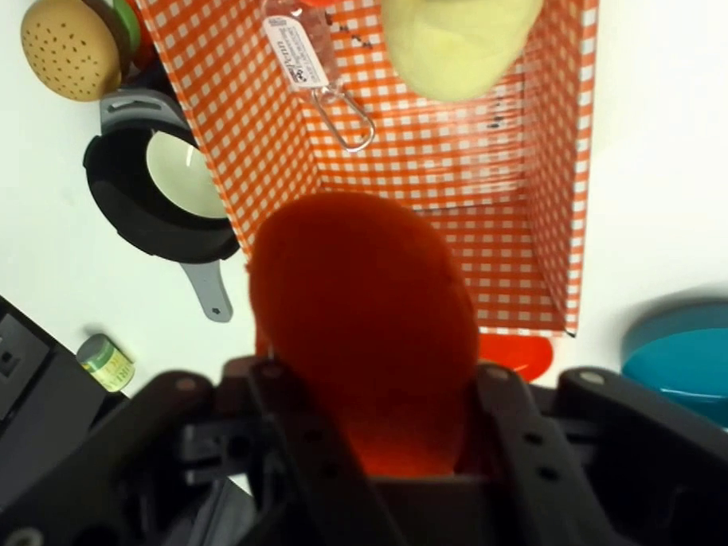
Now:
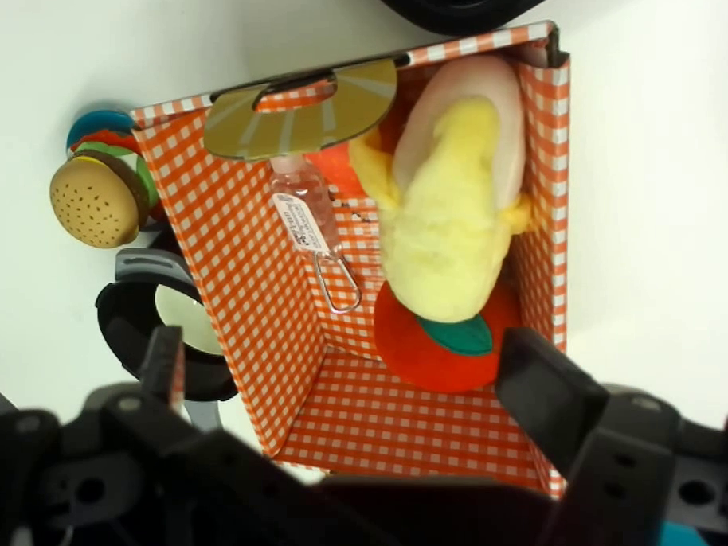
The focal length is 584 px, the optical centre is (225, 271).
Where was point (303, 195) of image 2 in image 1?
[297, 16]
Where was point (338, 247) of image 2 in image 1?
[339, 80]
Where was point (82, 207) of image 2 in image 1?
[57, 49]
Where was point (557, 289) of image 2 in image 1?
[586, 56]
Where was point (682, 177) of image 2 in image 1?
out of view
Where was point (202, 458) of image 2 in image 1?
on the gripper
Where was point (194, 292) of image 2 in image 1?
[186, 134]
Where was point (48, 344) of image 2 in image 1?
[41, 235]
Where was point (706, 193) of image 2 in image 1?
out of view
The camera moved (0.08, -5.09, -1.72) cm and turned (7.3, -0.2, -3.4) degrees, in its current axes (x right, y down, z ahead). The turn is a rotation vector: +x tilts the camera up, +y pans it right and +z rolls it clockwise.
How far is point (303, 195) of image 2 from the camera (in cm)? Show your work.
Same point in image 1: (297, 16)
Lens distortion: small
Corrected for the turn = (297, 16) rotated by (-7.3, 0.2, 3.4) degrees = (308, 105)
Shift in y = 105 - 195 = -90 px
Pixels from centre = 105 - 271 = -166 px
Depth = (focal length * move down - pixels from centre * move ahead) / shift = (584 * (-5.09) - (-166) * (-1.72)) / (-90) = (-2972.56 - 285.52) / (-90) = -3258.08 / (-90) = 36.2 cm
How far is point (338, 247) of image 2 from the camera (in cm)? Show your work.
Same point in image 1: (339, 80)
Lens distortion: small
Corrected for the turn = (339, 80) rotated by (-7.3, 0.2, 3.4) degrees = (346, 166)
Shift in y = 166 - 247 = -81 px
Pixels from centre = 166 - 271 = -105 px
Depth = (focal length * move down - pixels from centre * move ahead) / shift = (584 * (-5.09) - (-105) * (-1.72)) / (-81) = (-2972.56 - 180.6) / (-81) = -3153.16 / (-81) = 38.9 cm
